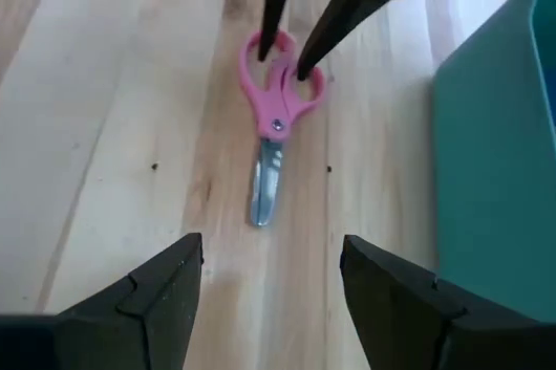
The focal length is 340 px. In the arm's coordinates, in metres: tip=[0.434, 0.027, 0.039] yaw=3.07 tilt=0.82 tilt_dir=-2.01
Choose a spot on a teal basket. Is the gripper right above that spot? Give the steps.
Teal basket: pixel (505, 78)
Where the gripper would land: (221, 271)
Error right in the picture ≈ 0.138 m
Error up in the picture ≈ 0.102 m
Picture right, in the arm's axes = (cos(yaw), sin(yaw)) = (cos(3.07), sin(3.07)) = (-0.997, 0.072)
Picture up, in the arm's axes = (-sin(yaw), cos(yaw)) = (-0.072, -0.997)
Move = error right * picture right + error up * picture up = 0.138 * (-0.997, 0.072) + 0.102 * (-0.072, -0.997) = (-0.145, -0.092) m
Target = tip + move = (0.434, 0.027) + (-0.145, -0.092) = (0.289, -0.065) m
Length of the move = sqrt((-0.145)^2 + (-0.092)^2) = 0.172 m
Lined up (within 0.02 m)? 0.172 >= 0.02, so no
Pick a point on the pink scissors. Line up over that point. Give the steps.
Pink scissors: pixel (278, 105)
Where the gripper would land: (221, 271)
Error right in the picture ≈ 0.029 m
Error up in the picture ≈ 0.093 m
Picture right, in the arm's axes = (cos(yaw), sin(yaw)) = (cos(3.07), sin(3.07)) = (-0.997, 0.072)
Picture up, in the arm's axes = (-sin(yaw), cos(yaw)) = (-0.072, -0.997)
Move = error right * picture right + error up * picture up = 0.029 * (-0.997, 0.072) + 0.093 * (-0.072, -0.997) = (-0.036, -0.091) m
Target = tip + move = (0.434, 0.027) + (-0.036, -0.091) = (0.398, -0.064) m
Length of the move = sqrt((-0.036)^2 + (-0.091)^2) = 0.098 m
Lined up to begin with (within 0.02 m)? 0.098 >= 0.02, so no
